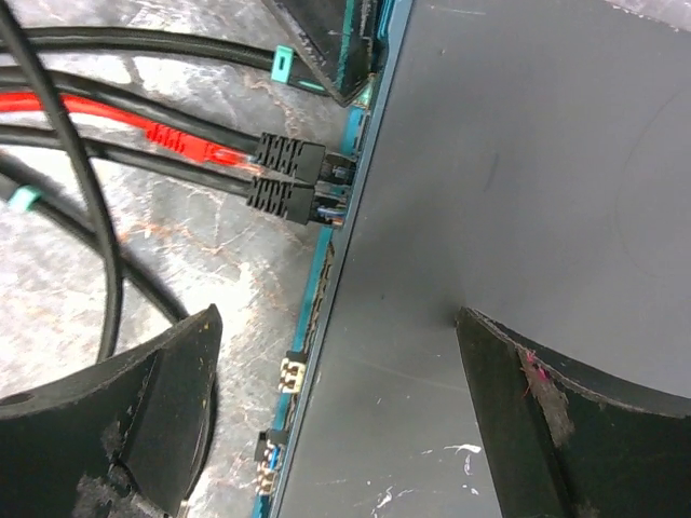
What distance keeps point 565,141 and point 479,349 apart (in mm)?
72

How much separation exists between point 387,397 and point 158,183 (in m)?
0.12

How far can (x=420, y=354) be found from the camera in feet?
0.53

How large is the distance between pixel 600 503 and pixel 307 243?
135mm

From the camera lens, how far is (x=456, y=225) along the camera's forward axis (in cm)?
14.3

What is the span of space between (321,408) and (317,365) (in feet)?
0.06

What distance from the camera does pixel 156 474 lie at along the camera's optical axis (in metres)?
0.10

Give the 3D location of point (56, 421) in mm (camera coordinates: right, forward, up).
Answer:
(-44, 64, -25)

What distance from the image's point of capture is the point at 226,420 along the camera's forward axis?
20.7cm

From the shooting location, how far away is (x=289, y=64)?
0.486ft

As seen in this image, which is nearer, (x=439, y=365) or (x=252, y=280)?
(x=439, y=365)

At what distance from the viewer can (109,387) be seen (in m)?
0.08

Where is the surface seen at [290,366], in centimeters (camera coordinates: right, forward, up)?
(-2.1, 17.1, -4.3)

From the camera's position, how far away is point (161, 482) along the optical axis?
10.1cm

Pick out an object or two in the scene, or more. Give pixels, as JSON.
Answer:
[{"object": "black tagged cable", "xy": [194, 45]}, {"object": "red cable", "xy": [162, 135]}]

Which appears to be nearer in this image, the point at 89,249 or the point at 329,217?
the point at 329,217

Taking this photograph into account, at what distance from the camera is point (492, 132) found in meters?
0.13

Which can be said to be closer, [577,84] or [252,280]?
[577,84]
